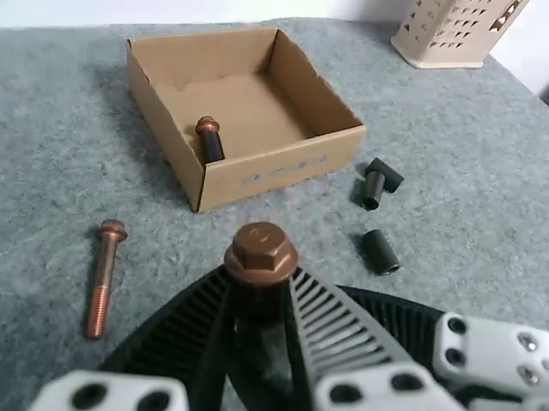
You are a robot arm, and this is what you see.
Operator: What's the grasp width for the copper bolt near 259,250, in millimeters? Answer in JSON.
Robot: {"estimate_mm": 20}
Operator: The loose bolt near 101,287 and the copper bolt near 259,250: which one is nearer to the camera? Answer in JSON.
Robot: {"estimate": "copper bolt"}
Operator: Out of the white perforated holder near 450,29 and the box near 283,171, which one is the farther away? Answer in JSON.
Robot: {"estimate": "white perforated holder"}
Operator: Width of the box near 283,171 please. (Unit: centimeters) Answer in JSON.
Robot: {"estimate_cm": 16.2}
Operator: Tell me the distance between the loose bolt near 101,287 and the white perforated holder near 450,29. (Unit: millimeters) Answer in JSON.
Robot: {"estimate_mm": 482}
